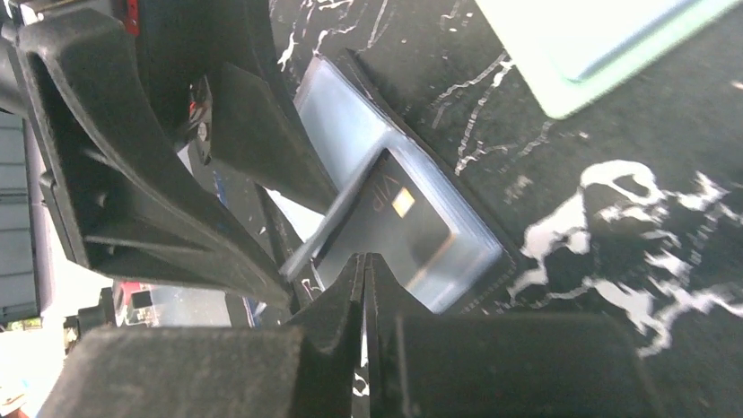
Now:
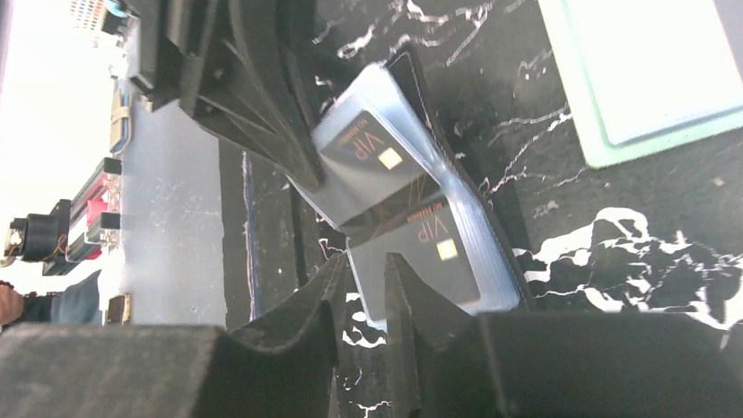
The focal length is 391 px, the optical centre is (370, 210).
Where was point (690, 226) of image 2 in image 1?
[715, 163]
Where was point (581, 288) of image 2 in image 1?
[588, 283]
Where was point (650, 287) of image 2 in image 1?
[684, 266]
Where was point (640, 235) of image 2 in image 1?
[647, 193]
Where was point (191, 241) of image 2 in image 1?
[203, 306]
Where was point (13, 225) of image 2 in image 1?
[67, 325]
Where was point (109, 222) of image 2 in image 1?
[141, 302]
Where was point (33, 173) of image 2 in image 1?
hidden
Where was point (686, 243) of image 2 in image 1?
[717, 189]
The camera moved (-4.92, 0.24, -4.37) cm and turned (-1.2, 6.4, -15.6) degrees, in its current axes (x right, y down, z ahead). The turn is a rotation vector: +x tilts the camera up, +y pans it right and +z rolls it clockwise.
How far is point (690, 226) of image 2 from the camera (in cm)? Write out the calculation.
Same point in image 1: (715, 163)
Lens distortion: small
Corrected for the turn = (715, 163) rotated by (1.2, -6.4, 15.6) degrees = (645, 240)
Disparity in x = 645 - 690 = -45 px
Pixels from centre = 645 - 370 = 275 px
Depth = (focal length · move right - pixels from centre · move ahead) / disparity = (391 · (-4.92) - 275 · (-4.37)) / (-45) = (-1923.72 - (-1201.75)) / (-45) = -721.97 / (-45) = 16.0 cm
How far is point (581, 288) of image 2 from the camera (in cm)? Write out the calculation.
Same point in image 1: (588, 283)
Lens distortion: small
Corrected for the turn = (588, 283) rotated by (1.2, -6.4, 15.6) degrees = (509, 318)
Disparity in x = 509 - 581 = -72 px
Pixels from centre = 509 - 370 = 139 px
Depth = (focal length · move right - pixels from centre · move ahead) / disparity = (391 · (-4.92) - 139 · (-4.37)) / (-72) = (-1923.72 - (-607.43)) / (-72) = -1316.29 / (-72) = 18.3 cm
